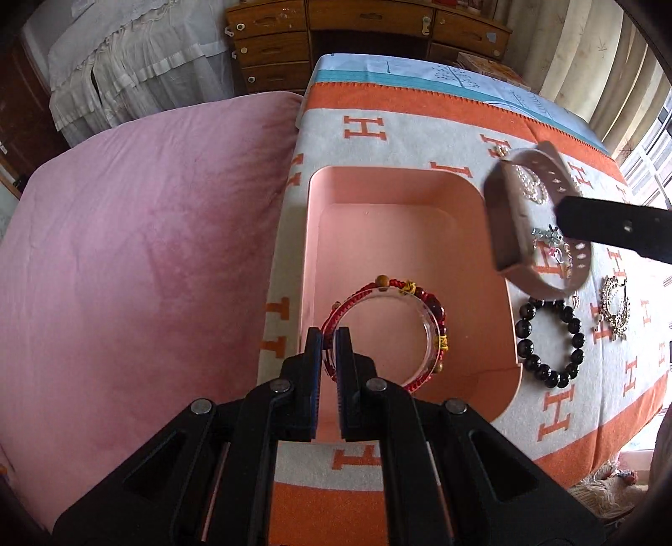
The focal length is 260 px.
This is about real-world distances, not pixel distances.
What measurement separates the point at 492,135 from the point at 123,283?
0.611 meters

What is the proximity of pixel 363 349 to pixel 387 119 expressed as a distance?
0.835 feet

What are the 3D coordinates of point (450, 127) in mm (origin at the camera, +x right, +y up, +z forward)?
(149, 168, 261)

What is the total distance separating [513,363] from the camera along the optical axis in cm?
11.6

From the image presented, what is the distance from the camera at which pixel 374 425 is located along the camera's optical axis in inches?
2.60

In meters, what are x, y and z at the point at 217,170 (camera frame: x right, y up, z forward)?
(-0.205, 0.169, 0.420)

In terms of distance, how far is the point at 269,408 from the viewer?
6.6cm

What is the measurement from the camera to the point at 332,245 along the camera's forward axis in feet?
0.652

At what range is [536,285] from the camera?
74mm

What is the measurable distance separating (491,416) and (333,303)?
13.1cm

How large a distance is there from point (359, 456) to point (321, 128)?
12.23 inches

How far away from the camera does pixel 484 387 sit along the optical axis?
13.7cm

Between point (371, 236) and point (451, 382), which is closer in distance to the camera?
point (451, 382)

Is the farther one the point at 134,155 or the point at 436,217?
the point at 134,155

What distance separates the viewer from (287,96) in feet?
1.638

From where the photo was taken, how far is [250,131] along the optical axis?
45.5 centimetres

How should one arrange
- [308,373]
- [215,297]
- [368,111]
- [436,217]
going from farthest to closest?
[215,297] → [368,111] → [436,217] → [308,373]

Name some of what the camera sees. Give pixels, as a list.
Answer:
- wooden dresser [366, 25]
